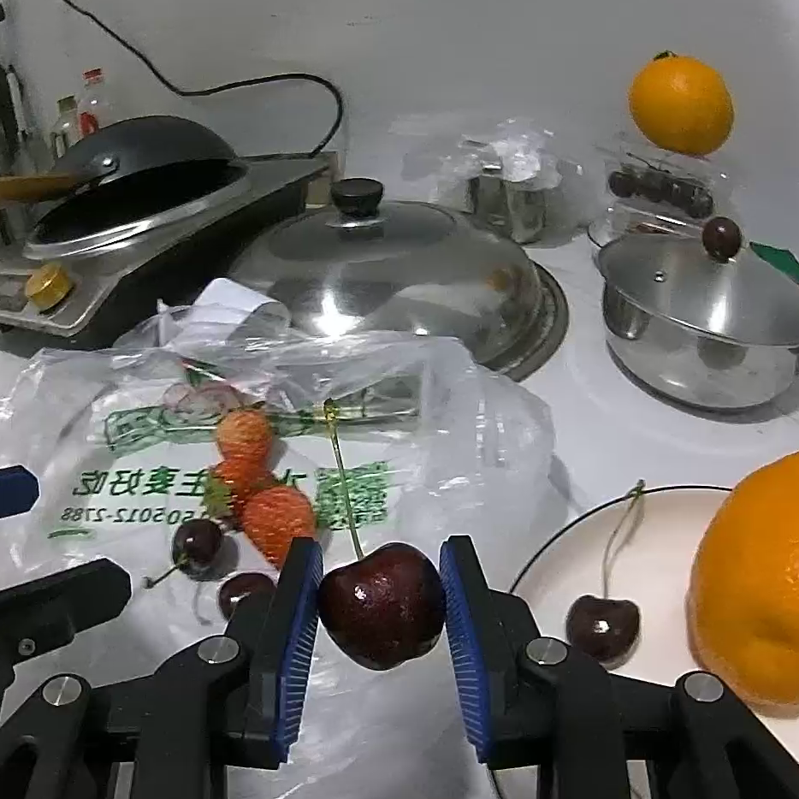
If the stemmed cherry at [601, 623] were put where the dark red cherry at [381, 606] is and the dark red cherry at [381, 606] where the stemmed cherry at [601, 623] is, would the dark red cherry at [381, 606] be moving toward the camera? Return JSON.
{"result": "no"}
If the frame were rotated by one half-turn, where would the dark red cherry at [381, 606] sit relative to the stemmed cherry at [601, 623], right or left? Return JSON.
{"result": "right"}
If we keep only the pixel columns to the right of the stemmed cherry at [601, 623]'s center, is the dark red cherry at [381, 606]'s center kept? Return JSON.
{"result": "no"}
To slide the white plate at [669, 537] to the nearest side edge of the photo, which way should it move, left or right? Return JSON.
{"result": "right"}
